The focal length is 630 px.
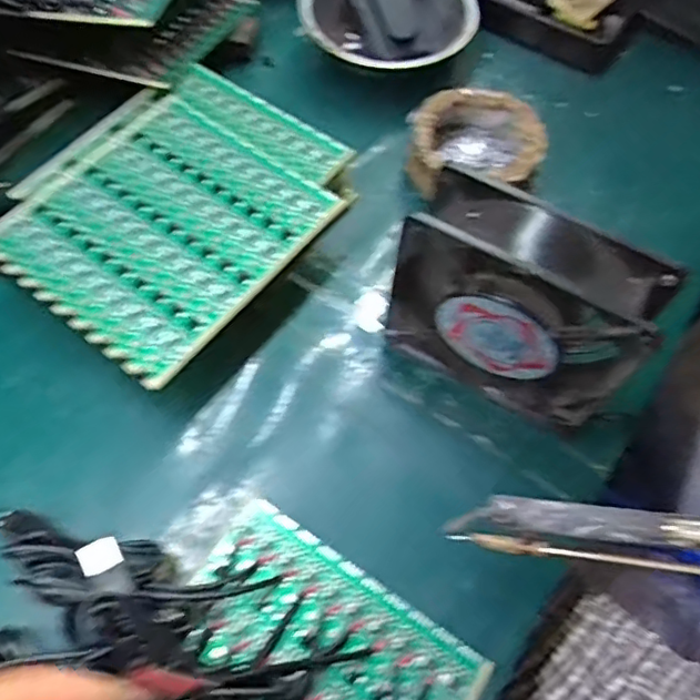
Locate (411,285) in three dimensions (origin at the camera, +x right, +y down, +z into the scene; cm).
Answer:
(3.2, -3.4, 32.7)

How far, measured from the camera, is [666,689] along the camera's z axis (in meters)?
0.405

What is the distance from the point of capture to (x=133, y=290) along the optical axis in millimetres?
337

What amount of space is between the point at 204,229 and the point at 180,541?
170 mm

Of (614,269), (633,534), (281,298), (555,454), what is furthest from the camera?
(281,298)

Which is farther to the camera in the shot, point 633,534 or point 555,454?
point 555,454

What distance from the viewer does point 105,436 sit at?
343 mm

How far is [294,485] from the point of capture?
337 millimetres

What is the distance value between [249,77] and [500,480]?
353 millimetres

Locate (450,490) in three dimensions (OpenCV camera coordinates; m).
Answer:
(0.054, 0.075, 0.339)

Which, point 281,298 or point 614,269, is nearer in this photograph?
point 614,269

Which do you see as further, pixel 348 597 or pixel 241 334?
pixel 241 334

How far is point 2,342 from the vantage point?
1.185 feet

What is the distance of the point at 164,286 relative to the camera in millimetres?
339

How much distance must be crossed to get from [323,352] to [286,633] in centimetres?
15.0

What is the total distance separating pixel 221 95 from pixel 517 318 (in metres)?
0.252

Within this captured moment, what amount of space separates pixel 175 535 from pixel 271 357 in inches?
4.29

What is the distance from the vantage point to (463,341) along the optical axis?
329mm

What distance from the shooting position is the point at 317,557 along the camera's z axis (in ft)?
1.055

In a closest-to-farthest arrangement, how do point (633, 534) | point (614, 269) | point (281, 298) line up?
1. point (633, 534)
2. point (614, 269)
3. point (281, 298)

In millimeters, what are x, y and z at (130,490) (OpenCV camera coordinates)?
(-116, 74, 333)

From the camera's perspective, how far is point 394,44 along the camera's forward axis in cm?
45.5

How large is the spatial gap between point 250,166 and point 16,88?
0.191 metres
